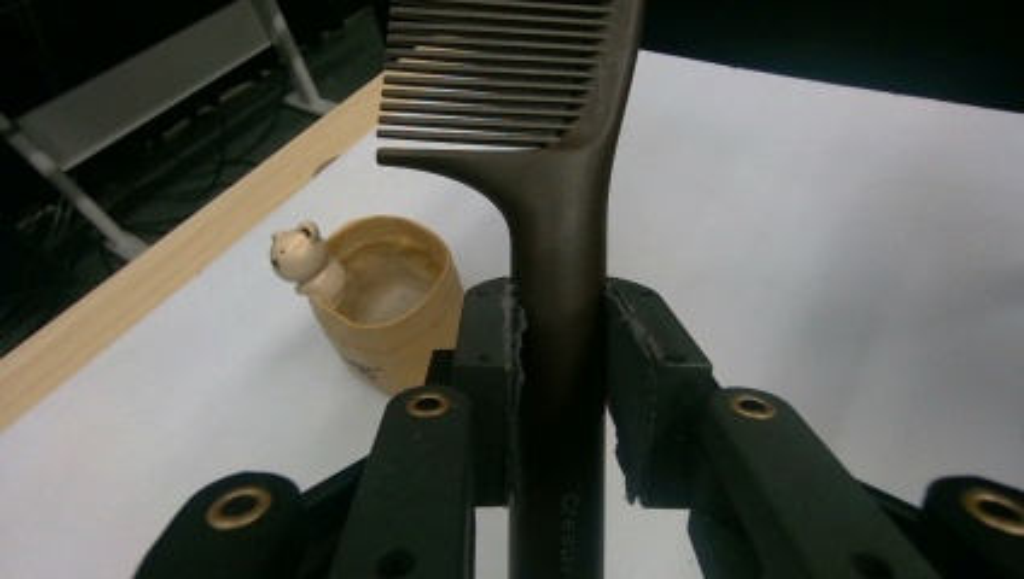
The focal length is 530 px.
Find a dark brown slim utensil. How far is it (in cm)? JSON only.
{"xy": [510, 71], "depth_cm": 9.2}
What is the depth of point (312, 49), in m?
2.072
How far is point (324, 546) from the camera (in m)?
0.063
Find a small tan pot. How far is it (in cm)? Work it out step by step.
Pixel: (392, 348)
Edges: (340, 353), (436, 235)
Apparent size = sqrt((436 - 340)**2 + (353 - 235)**2) = 152 px
Physical size ~ 7.6 cm
Distance = focal length * physical size / apparent size = 530 * 7.6 / 152 = 26.5 cm
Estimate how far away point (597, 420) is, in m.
0.092
